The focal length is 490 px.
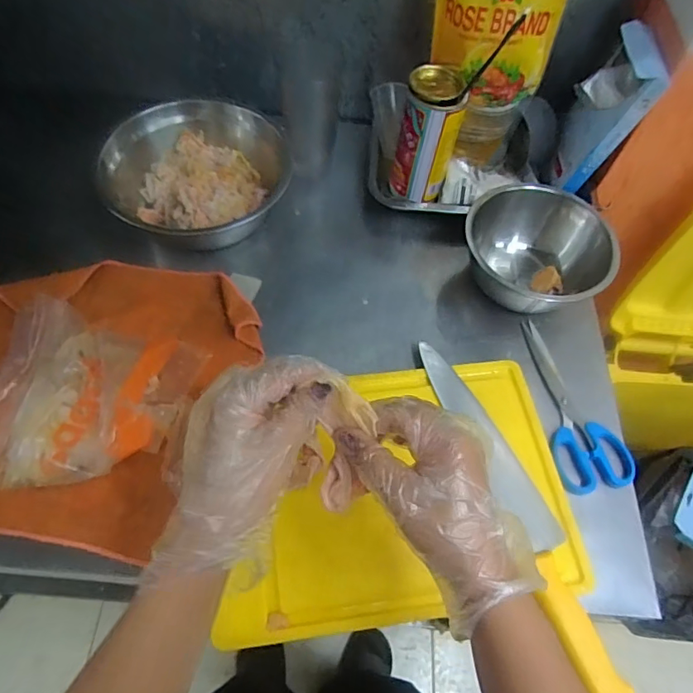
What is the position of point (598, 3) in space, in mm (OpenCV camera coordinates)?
(303, -411, 629)

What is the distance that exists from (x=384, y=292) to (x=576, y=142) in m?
0.308

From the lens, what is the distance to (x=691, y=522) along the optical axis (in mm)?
731

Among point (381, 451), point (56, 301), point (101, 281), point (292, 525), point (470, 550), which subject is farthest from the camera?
point (101, 281)

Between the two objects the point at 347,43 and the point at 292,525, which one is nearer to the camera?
the point at 292,525

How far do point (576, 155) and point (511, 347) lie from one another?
0.267 meters

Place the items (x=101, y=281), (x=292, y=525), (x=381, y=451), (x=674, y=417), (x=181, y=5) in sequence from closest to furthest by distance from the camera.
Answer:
1. (x=381, y=451)
2. (x=292, y=525)
3. (x=101, y=281)
4. (x=181, y=5)
5. (x=674, y=417)

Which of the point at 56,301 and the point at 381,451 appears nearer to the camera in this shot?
the point at 381,451

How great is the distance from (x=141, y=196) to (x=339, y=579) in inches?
20.78

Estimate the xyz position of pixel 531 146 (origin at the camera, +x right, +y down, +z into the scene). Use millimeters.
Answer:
(246, -263, 678)

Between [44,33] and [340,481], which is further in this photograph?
[44,33]

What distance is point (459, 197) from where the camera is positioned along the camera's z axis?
0.670 m

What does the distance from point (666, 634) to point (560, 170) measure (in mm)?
643

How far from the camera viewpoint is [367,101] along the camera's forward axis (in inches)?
27.39

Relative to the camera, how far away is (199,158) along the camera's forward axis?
672 millimetres

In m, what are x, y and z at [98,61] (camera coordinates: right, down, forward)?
(-0.332, -0.378, 0.675)

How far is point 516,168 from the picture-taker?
68.9 centimetres

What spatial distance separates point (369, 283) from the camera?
619mm

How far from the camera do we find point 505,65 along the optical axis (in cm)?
59.7

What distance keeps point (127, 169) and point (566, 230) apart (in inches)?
20.83

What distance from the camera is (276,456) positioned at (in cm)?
29.1

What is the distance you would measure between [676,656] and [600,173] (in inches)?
43.78

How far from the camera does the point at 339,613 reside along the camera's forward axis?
41.2cm
